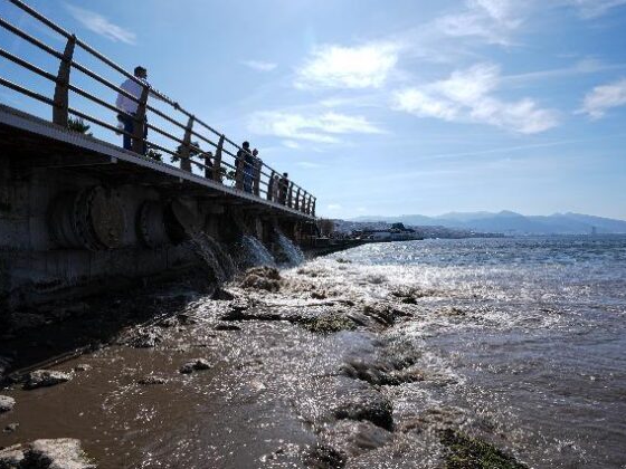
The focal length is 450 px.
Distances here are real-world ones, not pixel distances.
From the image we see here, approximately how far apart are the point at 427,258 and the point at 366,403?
34.5m

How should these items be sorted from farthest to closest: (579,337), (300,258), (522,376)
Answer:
1. (300,258)
2. (579,337)
3. (522,376)

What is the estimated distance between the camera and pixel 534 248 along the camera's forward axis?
62885mm

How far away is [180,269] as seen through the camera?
13281 millimetres

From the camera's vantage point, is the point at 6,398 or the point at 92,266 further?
the point at 92,266

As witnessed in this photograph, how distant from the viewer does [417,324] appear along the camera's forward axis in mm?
8621

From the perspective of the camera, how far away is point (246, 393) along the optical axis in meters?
4.42

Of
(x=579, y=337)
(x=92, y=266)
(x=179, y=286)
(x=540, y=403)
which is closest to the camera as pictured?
(x=540, y=403)

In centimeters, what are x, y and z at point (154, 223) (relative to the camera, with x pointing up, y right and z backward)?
(28, -419, -1204)

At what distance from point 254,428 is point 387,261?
27893mm

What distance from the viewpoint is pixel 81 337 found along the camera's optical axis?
21.2 ft

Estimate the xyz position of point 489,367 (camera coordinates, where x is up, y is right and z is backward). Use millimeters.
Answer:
(-1744, 2299, -5899)

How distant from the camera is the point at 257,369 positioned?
518cm

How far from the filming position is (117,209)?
31.1ft

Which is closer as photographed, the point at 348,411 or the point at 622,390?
the point at 348,411

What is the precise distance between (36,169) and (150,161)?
6.97 ft

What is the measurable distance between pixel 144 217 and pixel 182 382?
737 cm

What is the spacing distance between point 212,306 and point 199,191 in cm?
516

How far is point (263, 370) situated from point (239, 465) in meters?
2.03

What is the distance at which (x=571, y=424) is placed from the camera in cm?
423

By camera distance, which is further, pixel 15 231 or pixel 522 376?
pixel 15 231

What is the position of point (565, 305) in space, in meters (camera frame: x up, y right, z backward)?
(-1.83, 6.50, -11.62)

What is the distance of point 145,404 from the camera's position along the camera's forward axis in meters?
4.15
